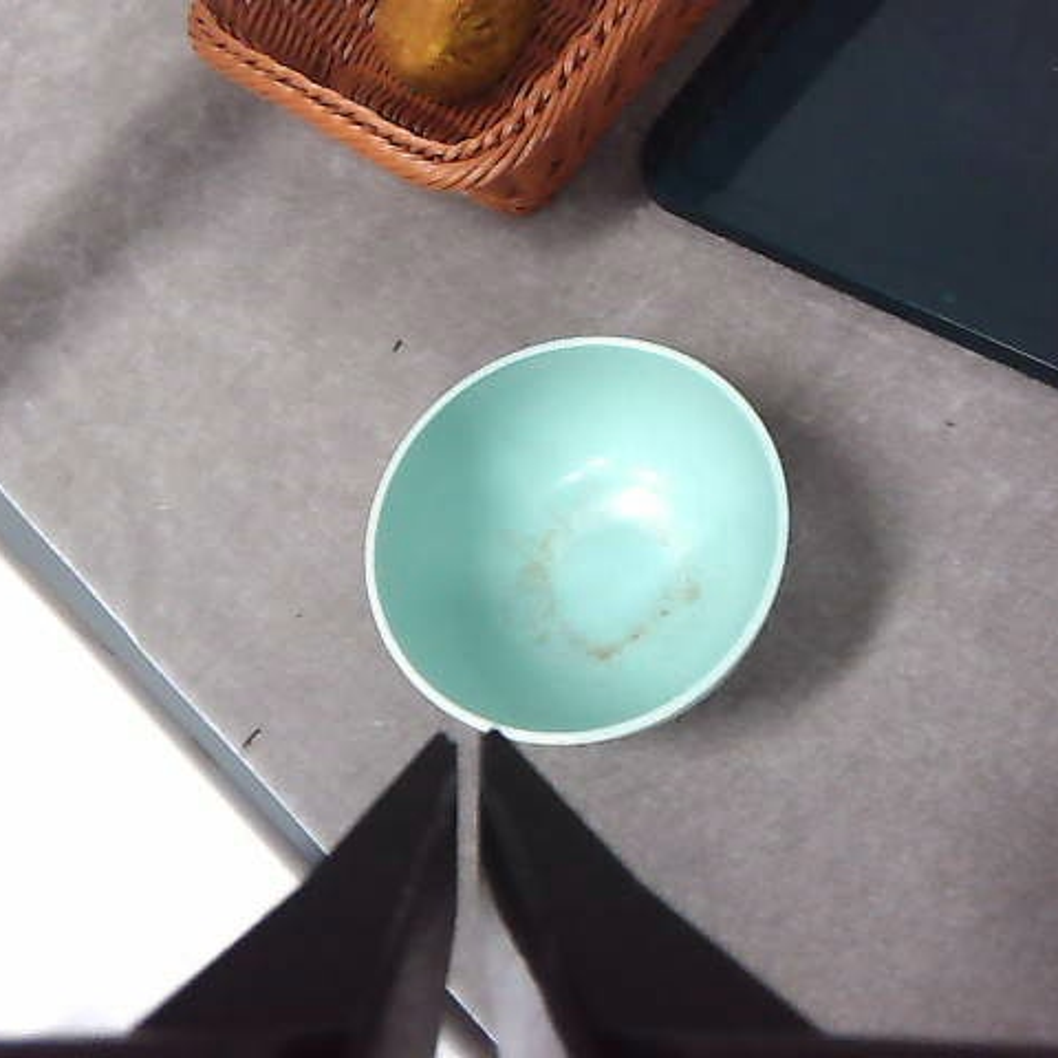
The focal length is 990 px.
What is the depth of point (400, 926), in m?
0.079
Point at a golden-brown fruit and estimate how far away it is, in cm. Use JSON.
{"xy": [452, 34], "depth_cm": 37.7}
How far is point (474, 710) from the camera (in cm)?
27.6
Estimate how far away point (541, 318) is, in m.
0.369
